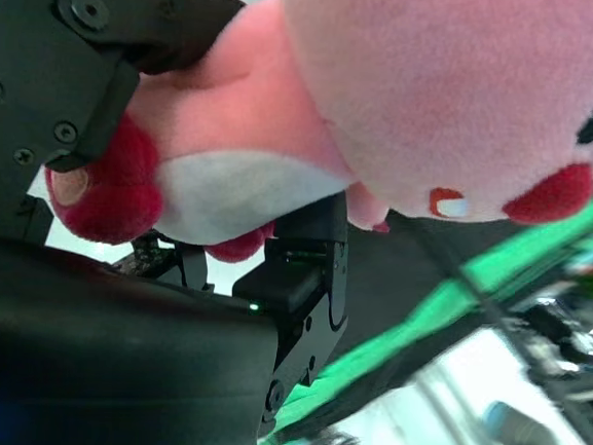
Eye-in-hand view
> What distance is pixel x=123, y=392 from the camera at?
About 6.0 cm
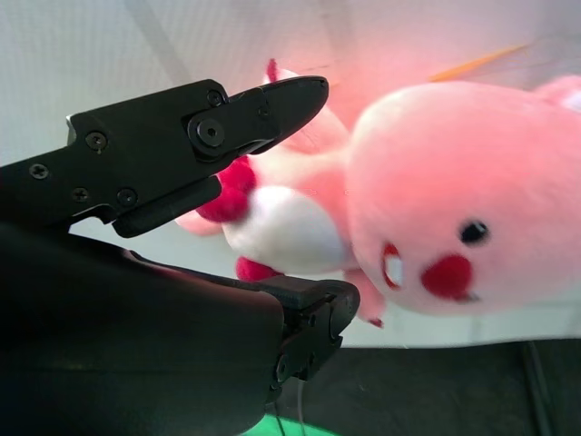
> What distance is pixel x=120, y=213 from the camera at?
About 7.2 cm
